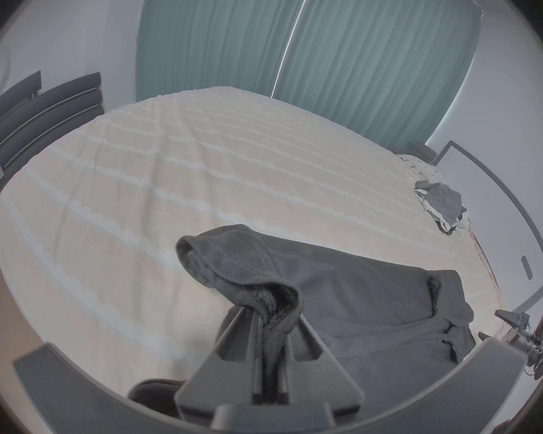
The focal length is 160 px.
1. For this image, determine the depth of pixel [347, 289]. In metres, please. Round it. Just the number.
0.16
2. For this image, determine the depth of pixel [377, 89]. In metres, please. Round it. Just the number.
1.04
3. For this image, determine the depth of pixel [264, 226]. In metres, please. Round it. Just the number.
0.20
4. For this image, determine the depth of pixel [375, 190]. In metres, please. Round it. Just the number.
0.40
